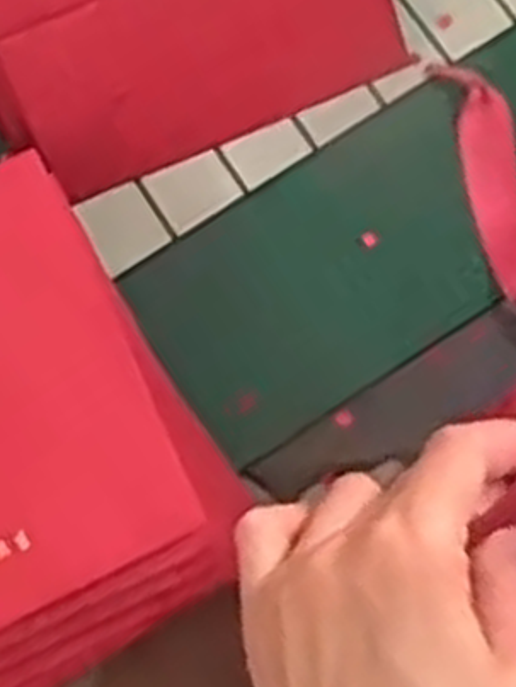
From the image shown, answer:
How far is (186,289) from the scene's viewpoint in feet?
1.564

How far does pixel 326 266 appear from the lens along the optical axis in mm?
480

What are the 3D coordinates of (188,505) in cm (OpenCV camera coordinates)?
(-2.2, 5.1, 42.8)

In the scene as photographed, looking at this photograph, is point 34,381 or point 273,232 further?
point 273,232

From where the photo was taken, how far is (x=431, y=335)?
0.474 meters

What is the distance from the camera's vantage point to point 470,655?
0.341 m

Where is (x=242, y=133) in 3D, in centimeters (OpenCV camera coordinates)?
(-0.6, -7.9, 48.7)

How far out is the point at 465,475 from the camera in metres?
0.364

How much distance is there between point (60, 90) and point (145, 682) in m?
0.205

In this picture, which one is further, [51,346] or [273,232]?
[273,232]

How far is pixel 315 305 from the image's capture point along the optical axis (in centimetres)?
47.8

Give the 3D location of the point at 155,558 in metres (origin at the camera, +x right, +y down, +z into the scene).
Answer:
(-0.032, 0.067, 0.427)

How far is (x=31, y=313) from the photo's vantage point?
434 mm

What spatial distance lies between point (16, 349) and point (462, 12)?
21.2 centimetres

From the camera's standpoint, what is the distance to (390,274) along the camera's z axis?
47.8 cm

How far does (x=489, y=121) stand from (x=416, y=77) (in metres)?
0.033

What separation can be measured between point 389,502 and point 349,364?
0.126 m

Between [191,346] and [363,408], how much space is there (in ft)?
0.213

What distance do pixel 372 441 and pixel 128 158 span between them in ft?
0.438

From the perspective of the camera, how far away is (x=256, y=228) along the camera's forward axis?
1.580 feet
